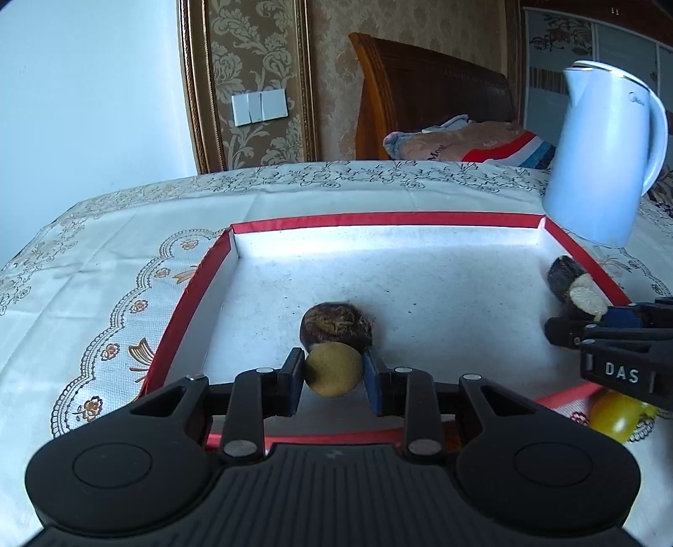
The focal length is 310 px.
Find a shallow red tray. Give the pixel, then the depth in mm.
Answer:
[192, 294], 197 mm

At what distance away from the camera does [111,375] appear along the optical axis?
17.3cm

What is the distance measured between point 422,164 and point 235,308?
0.43 metres

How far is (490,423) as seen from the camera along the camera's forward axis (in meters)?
0.06

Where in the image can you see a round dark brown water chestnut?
(337,322)

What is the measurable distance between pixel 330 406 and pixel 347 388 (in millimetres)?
33

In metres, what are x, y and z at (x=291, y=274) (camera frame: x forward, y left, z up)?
(0.256, 0.034, 0.004)

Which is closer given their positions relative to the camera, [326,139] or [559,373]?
[559,373]

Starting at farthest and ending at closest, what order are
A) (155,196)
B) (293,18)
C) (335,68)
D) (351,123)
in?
1. (351,123)
2. (335,68)
3. (293,18)
4. (155,196)

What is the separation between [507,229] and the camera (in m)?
0.27

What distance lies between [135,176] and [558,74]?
3735mm

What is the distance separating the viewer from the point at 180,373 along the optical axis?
161 millimetres

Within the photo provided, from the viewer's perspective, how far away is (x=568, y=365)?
0.16 metres

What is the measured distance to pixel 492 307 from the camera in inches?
8.35

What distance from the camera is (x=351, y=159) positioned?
1171mm

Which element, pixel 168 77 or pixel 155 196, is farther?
pixel 168 77

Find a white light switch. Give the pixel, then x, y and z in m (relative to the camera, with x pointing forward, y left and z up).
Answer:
(257, 107), at (0.771, 0.211, 0.480)

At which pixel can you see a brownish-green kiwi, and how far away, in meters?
(333,369), 0.134 meters

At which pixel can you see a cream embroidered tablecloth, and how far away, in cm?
[126, 261], 29.6 cm

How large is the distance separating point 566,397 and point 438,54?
5.414ft

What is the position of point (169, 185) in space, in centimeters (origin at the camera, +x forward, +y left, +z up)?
(51.1, 30.2, 17.5)

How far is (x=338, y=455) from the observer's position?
2.27 inches

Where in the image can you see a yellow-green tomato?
[614,415]
